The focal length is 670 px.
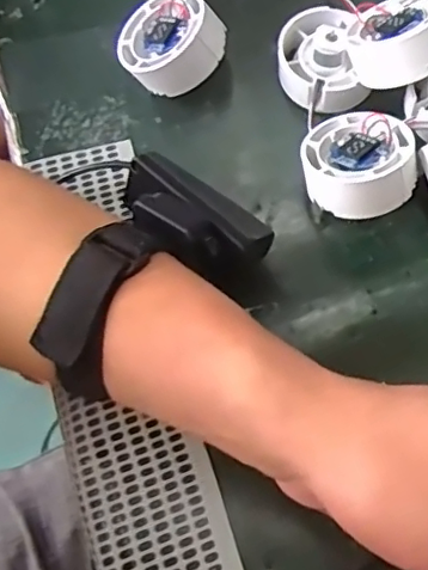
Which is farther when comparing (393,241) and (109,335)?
(393,241)

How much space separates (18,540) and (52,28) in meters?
0.33

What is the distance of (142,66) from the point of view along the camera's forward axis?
337 millimetres

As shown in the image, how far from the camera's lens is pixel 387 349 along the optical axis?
0.31m

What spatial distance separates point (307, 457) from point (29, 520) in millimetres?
321

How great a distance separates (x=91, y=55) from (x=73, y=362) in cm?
19.5

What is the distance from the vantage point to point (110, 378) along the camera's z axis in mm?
264

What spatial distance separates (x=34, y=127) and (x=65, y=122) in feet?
0.06

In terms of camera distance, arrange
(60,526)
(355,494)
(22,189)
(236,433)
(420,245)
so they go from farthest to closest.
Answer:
1. (60,526)
2. (420,245)
3. (22,189)
4. (236,433)
5. (355,494)

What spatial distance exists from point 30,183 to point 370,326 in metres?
0.17

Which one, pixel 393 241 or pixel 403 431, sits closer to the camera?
pixel 403 431

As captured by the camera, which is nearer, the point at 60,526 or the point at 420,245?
the point at 420,245

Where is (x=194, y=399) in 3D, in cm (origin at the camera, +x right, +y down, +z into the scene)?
(-0.6, 4.0, 24.9)

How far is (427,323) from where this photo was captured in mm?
309

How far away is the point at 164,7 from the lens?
34.5cm

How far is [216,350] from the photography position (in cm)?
24.1

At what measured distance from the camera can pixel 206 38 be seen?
0.33 meters

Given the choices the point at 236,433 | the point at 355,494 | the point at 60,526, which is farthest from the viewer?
the point at 60,526

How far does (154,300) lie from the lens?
25.1cm

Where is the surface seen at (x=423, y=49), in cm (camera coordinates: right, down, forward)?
(9.7, -10.9, 29.0)

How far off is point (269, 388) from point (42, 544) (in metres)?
0.31

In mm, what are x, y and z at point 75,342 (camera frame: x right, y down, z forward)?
(-50, 20, 259)

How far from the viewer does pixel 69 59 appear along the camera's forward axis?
0.38m
